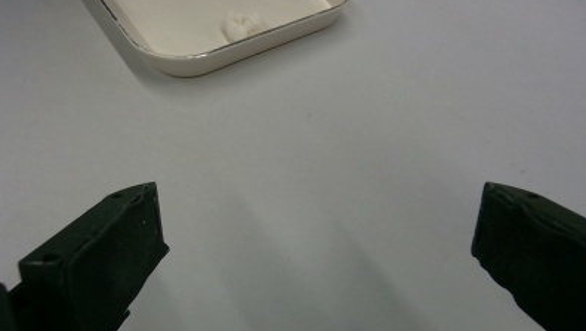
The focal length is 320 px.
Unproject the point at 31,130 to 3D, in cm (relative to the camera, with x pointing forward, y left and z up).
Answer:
(14.7, 12.3, 1.6)

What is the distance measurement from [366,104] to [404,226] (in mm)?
75

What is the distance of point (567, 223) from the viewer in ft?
0.213

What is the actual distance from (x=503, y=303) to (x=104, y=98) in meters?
0.207

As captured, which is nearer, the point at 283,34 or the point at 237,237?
the point at 237,237

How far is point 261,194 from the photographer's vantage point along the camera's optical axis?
144 mm

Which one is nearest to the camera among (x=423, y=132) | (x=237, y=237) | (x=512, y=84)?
(x=237, y=237)

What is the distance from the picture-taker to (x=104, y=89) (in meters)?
0.167

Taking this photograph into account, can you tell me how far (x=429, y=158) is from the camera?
16.8cm

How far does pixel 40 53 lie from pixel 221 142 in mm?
119

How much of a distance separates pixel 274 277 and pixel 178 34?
0.512 ft

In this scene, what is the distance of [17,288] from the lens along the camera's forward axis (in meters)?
0.054

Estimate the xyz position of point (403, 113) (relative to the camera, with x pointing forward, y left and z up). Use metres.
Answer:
(0.185, -0.063, 0.030)

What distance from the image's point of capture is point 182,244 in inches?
5.00

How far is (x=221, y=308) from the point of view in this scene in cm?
11.6

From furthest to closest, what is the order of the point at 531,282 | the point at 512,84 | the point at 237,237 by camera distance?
the point at 512,84
the point at 237,237
the point at 531,282

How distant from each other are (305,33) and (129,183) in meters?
0.141

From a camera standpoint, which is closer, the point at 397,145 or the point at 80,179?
the point at 80,179

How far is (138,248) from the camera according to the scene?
0.075m

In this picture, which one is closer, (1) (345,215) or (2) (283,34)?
(1) (345,215)

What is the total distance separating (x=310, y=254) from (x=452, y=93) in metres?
0.139

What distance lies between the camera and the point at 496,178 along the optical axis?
167 mm

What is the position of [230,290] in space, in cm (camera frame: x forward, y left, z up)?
(12.0, 2.4, -4.7)
